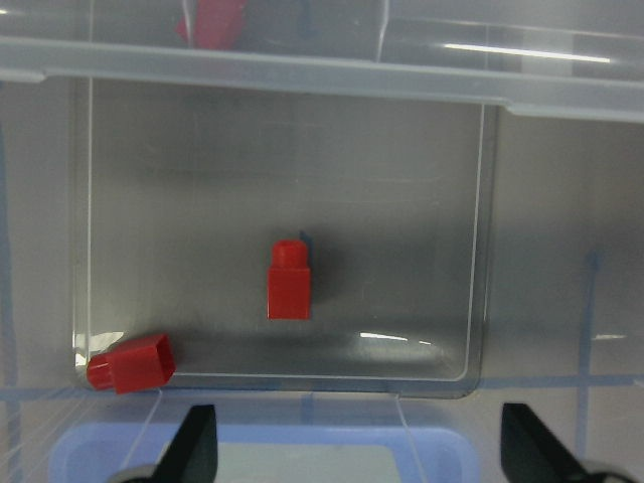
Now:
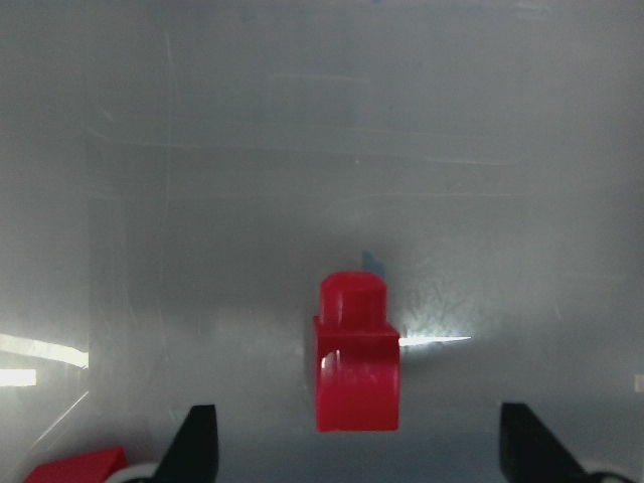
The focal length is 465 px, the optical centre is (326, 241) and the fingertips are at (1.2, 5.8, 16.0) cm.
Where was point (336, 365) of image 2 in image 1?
[277, 285]
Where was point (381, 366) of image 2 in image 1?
[300, 286]
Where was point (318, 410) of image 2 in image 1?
[268, 307]
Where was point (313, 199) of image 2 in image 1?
[271, 201]
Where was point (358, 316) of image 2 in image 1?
[291, 261]
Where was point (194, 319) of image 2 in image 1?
[206, 265]
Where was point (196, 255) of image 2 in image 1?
[207, 231]
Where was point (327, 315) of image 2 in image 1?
[274, 261]
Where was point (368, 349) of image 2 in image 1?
[294, 277]
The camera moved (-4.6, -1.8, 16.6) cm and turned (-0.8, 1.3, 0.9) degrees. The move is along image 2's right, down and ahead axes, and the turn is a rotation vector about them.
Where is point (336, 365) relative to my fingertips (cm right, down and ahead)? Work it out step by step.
In image 1: (277, 285)
Lens distortion: small
Without the rotation = (277, 285) rotated by (0.8, -1.3, -0.9) degrees = (267, 279)
Parallax in y = 279 - 365 = -86 px
Pixels from centre = 279 - 241 = 38 px
Depth = (focal length × move down - pixels from centre × move ahead) / parallax = (465 × (-1.8) - 38 × 16.6) / (-86) = (-837 - 630.8) / (-86) = -1467.8 / (-86) = 17.1 cm
Right of the camera = (x - centre x) × depth / focal length = (336 - 326) × 17.1 / 465 = 0.4 cm
Down from the camera = (y - centre y) × depth / focal length = (365 - 241) × 17.1 / 465 = 4.6 cm
From the fingertips = (right, down, depth) - fingertips = (0.4, 4.6, 17.1) - (1.2, 5.8, 16.0) = (-0.8, -1.2, 1.1) cm
Would the fingertips close on that exact spot? maybe
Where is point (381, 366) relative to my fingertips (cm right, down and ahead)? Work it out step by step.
In image 1: (300, 286)
Lens distortion: small
Without the rotation = (300, 286) rotated by (0.8, -1.3, -0.9) degrees = (290, 280)
Parallax in x = 290 - 381 = -91 px
Pixels from centre = 290 - 326 = -36 px
Depth = (focal length × move right - pixels from centre × move ahead) / parallax = (465 × (-4.6) - (-36) × 16.6) / (-91) = (-2139 - (-597.6)) / (-91) = -1541.4 / (-91) = 16.9 cm
Right of the camera = (x - centre x) × depth / focal length = (381 - 326) × 16.9 / 465 = 2.0 cm
Down from the camera = (y - centre y) × depth / focal length = (366 - 241) × 16.9 / 465 = 4.5 cm
From the fingertips = (right, down, depth) - fingertips = (2.0, 4.5, 16.9) - (1.2, 5.8, 16.0) = (0.8, -1.3, 0.9) cm
Would the fingertips close on that exact spot? maybe
